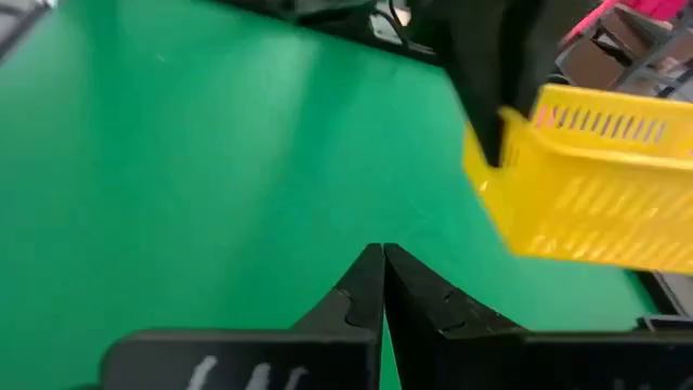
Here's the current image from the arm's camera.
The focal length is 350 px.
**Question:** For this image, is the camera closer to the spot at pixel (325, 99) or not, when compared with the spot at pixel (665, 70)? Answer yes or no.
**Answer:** yes

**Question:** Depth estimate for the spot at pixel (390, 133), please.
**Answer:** ~452 mm

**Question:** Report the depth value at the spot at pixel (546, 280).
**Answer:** ~391 mm

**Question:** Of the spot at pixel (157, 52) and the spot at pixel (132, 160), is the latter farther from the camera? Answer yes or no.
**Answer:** no

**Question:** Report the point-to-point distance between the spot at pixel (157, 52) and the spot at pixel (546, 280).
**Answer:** ~508 mm

